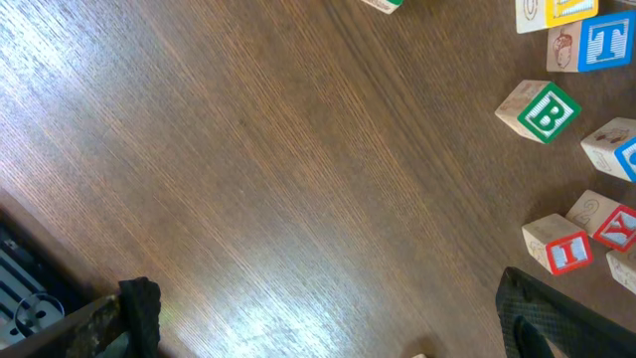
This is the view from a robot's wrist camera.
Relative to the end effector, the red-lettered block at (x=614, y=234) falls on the right.
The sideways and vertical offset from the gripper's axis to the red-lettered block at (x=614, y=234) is 22cm to the right and 7cm down.
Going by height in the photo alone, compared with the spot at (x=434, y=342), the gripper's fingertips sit higher.
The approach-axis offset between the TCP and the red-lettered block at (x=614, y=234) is 12cm.
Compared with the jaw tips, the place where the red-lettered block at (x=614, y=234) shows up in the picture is higher.
